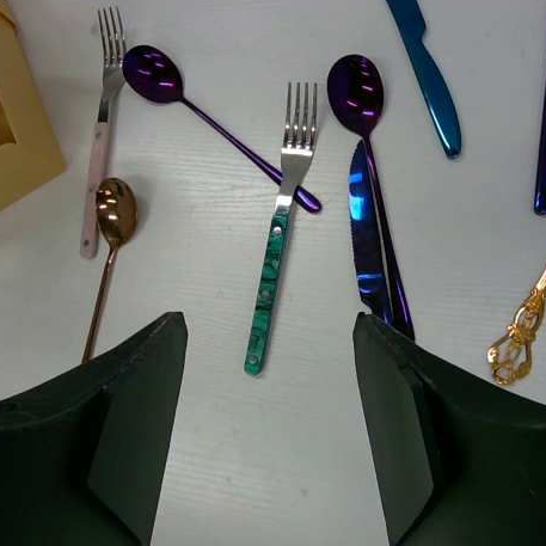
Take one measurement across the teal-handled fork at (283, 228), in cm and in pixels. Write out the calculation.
Physical size ~ 21.7 cm
Opposite edges: (261, 371), (306, 83)
Apparent size = sqrt((306 - 261)**2 + (371 - 83)**2) = 291 px
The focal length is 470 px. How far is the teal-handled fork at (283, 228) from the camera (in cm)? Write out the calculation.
Distance = focal length * physical size / apparent size = 470 * 21.7 / 291 = 35.0 cm
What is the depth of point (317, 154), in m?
0.350
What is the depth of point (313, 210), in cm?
34.2
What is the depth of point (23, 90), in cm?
40.2
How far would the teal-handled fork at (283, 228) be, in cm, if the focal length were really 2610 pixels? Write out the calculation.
Distance = focal length * physical size / apparent size = 2610 * 21.7 / 291 = 194.6 cm
